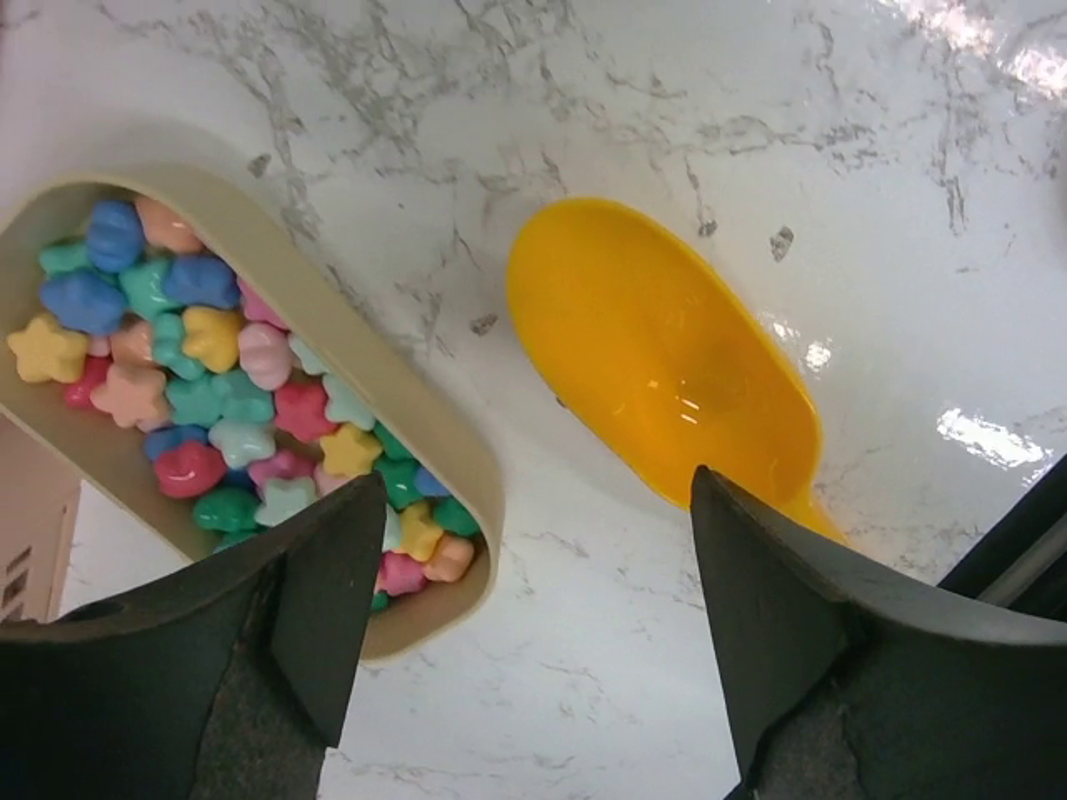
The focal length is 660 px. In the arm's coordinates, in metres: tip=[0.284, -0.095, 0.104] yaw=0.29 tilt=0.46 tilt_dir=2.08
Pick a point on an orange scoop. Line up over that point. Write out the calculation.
Orange scoop: pixel (631, 329)
Where the gripper would land: (554, 396)
Error right in the picture ≈ 0.023 m
Error up in the picture ≈ 0.013 m
Picture right, in the arm's axes = (cos(yaw), sin(yaw)) = (cos(0.29), sin(0.29)) = (0.958, 0.286)
Picture up, in the arm's axes = (-sin(yaw), cos(yaw)) = (-0.286, 0.958)
Move = error right × picture right + error up × picture up = 0.023 × (0.958, 0.286) + 0.013 × (-0.286, 0.958) = (0.018, 0.019) m
New position = tip + move = (0.284, -0.095) + (0.018, 0.019) = (0.302, -0.076) m
Distance to move = √(0.018² + 0.019²) = 0.026 m
Lined up before moving (within 0.02 m)? 0.026 ≥ 0.02, so no
